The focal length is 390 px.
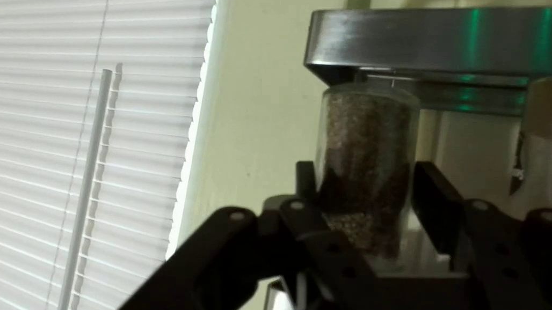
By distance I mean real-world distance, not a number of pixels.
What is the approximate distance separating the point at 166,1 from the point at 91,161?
203 millimetres

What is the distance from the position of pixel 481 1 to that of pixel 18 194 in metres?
0.562

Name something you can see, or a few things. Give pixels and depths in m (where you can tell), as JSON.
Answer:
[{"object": "bottom shelf", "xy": [455, 37], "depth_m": 0.149}, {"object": "shaker", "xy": [365, 137], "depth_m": 0.149}, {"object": "window blind", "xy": [25, 152]}]

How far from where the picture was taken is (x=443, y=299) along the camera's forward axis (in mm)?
88

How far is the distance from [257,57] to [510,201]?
0.172 metres

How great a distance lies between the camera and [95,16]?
0.492 meters

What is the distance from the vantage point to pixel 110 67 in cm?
47.1

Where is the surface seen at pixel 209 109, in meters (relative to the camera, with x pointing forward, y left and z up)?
(0.403, 0.068, 0.046)

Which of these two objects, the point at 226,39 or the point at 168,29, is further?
the point at 168,29

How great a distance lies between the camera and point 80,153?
0.480 metres

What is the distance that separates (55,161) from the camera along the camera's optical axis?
49.9 centimetres

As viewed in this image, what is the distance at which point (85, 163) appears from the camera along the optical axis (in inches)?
18.65

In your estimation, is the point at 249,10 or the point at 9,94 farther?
the point at 9,94

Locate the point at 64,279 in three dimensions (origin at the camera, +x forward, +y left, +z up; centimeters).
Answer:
(46.2, 24.0, -14.1)

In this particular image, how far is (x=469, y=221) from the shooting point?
112 millimetres

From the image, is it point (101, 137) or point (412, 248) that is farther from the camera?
point (101, 137)

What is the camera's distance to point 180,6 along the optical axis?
1.415 feet
